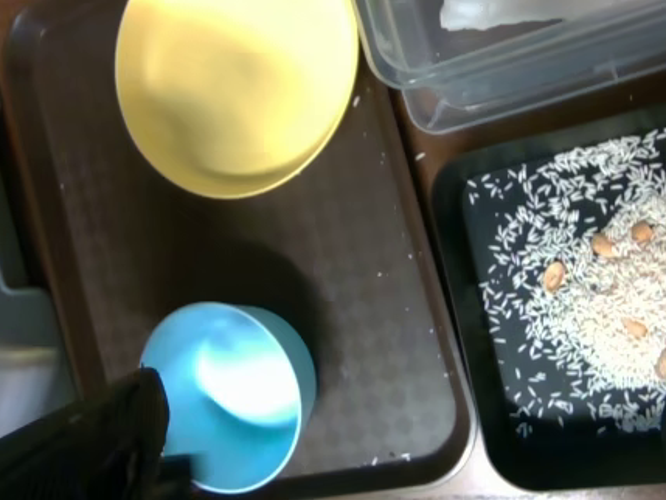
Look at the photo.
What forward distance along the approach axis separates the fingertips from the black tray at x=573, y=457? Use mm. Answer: 141 mm
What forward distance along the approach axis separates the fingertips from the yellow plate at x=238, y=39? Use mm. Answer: 298 mm
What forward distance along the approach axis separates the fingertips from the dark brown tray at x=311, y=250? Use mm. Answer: 231 mm
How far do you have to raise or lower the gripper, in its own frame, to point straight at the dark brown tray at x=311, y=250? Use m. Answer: down 0.082 m
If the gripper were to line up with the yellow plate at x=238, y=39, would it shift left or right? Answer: left
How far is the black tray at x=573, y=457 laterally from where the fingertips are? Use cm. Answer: right 9.6 cm
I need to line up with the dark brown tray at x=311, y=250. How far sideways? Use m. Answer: left 0.067 m
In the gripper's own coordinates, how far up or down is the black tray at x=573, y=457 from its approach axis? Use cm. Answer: down 17.1 cm
